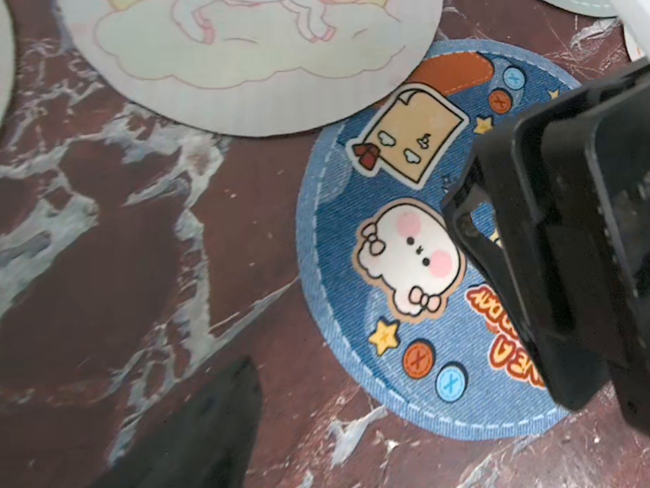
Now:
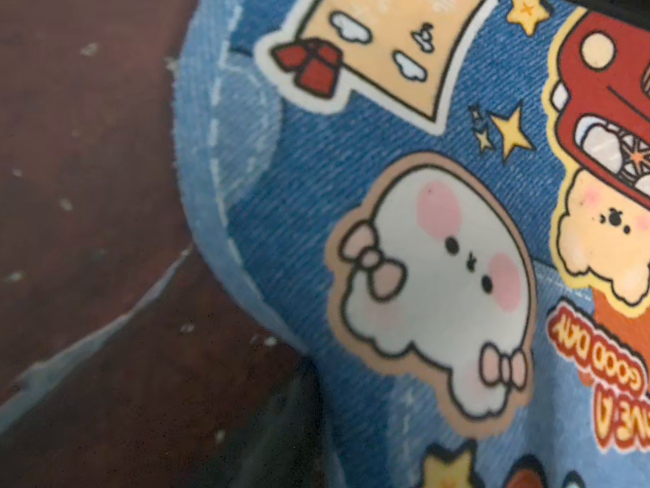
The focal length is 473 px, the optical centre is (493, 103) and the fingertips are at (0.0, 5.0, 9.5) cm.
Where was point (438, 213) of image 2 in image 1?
[407, 225]
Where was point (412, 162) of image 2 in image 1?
[400, 201]
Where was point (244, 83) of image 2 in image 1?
[339, 156]
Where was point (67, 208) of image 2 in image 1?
[270, 237]
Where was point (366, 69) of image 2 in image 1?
[389, 158]
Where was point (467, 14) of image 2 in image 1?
[451, 128]
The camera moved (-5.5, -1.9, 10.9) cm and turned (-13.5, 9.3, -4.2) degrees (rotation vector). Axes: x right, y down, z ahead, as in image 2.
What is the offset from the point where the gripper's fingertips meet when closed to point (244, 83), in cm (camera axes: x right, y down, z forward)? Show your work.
In image 1: (339, 156)
Lens distortion: small, but non-square pixels can throw off triangulation
Depth ≈ 9.6 cm
Right of the camera = (x − centre x) × depth / focal length = (244 − 493) × 9.6 / 473 = -5.1 cm
Down from the camera = (y − centre y) × depth / focal length = (83 − 103) × 9.6 / 473 = -0.4 cm
Offset = (right, down, depth) − fingertips = (-5.1, -0.4, 9.6) − (0.0, 5.0, 9.5) = (-5.1, -5.4, 0.1) cm
Between the fingers? no
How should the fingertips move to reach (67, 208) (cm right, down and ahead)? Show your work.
In image 1: (270, 237)
Lens distortion: small
Corrected for the turn = (270, 237) rotated by (13.5, -9.3, 4.2) degrees = (172, 109)
Disparity in x = 172 − 67 = 105 px
Pixels from centre = 172 − 493 = -321 px
Depth = (focal length × move right − pixels from centre × move ahead) / disparity = (473 × (-5.5) − (-321) × 10.9) / 105 = (-2601.5 − (-3498.9)) / 105 = 897.4 / 105 = 8.5 cm
Right of the camera = (x − centre x) × depth / focal length = (67 − 493) × 8.5 / 473 = -7.7 cm
Down from the camera = (y − centre y) × depth / focal length = (208 − 103) × 8.5 / 473 = 1.9 cm
Offset = (right, down, depth) − fingertips = (-7.7, 1.9, 8.5) − (0.0, 5.0, 9.5) = (-7.7, -3.1, -1.0) cm
Between the fingers? no
